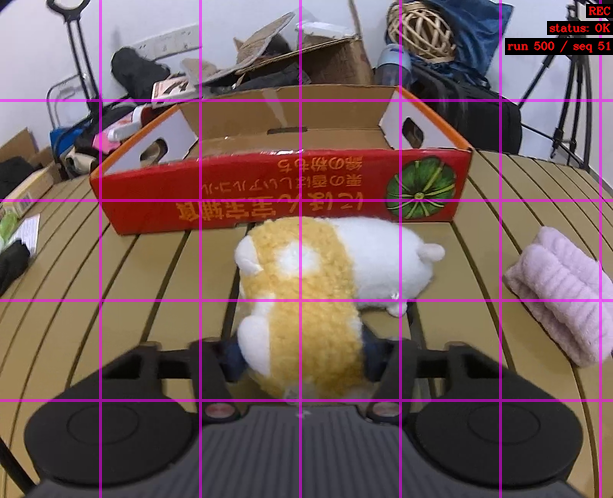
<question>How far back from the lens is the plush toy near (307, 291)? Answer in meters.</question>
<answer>Estimated at 0.12m.</answer>
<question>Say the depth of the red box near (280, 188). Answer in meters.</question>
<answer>About 0.21m.</answer>
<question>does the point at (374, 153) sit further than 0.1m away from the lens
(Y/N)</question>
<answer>Y.</answer>
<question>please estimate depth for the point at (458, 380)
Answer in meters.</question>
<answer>0.07m from the camera.</answer>
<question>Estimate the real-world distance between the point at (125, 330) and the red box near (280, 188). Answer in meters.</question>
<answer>Best guess: 0.16m.</answer>
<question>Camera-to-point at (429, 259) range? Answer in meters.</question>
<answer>0.15m.</answer>
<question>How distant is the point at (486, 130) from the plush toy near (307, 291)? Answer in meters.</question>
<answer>About 0.62m, straight-line.</answer>
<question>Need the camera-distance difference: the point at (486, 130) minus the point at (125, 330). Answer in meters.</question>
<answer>The point at (486, 130) is 0.32m farther back.</answer>
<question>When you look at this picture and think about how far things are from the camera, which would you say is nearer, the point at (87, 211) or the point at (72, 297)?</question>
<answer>I'd say the point at (72, 297).</answer>
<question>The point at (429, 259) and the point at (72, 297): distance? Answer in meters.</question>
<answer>Best guess: 0.29m.</answer>
